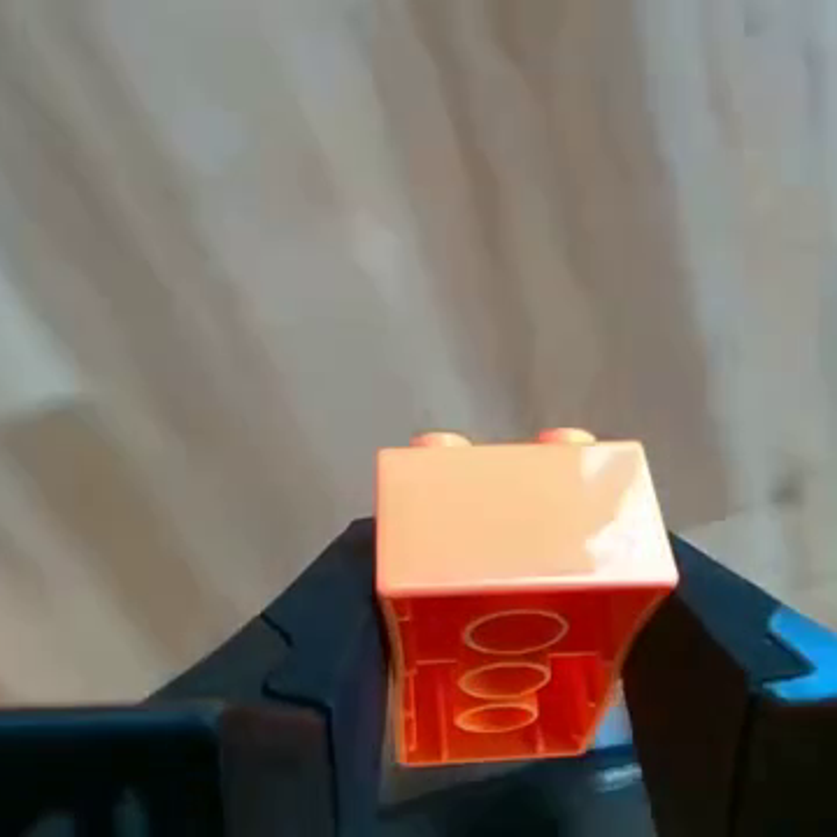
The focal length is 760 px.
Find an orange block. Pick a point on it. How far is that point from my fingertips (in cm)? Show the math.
Where the fingertips would meet: at (494, 550), depth ≈ 10.9 cm
Orange block: at (526, 556), depth ≈ 7.7 cm
Forward = object depth − fingertip depth = 7.7 − 10.9 = -3.2 cm
Right of the fingertips ≈ 0.0 cm
Down from the fingertips ≈ -0.5 cm
Distance = √(forward² + right² + down²) = √((-3.2)² + 0.0² + (-0.5)²) = 3.2 cm
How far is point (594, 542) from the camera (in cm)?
7.8
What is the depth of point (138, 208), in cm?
18.0
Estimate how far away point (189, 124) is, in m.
0.171
